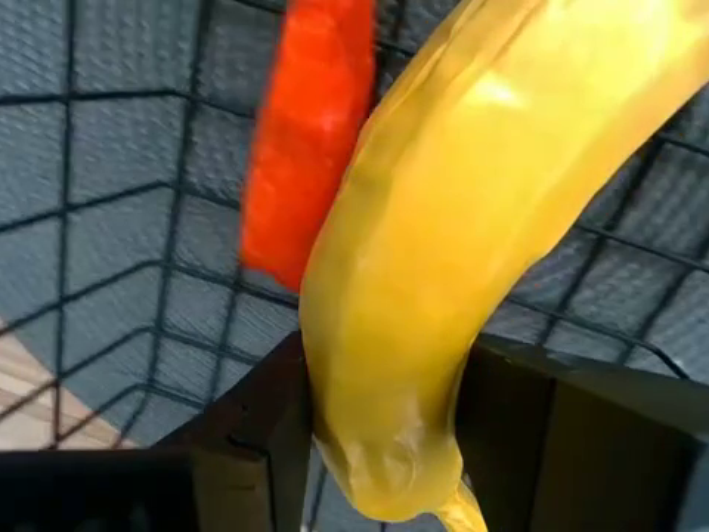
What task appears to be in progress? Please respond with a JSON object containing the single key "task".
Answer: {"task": "using a gripper to pick up or put down a yellow, banana-shaped object at a wire basket"}
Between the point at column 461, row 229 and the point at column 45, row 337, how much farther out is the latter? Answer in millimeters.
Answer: about 100 mm
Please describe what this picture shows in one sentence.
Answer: A close-up view shows a shiny yellow, banana-shaped object between the dark jaws of a gripper, with a red-orange object beside it and a black wire basket and grey textured fabric behind them.
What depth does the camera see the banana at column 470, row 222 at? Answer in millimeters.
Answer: about 76 mm
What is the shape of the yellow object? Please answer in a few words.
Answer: Elongated and gently curved
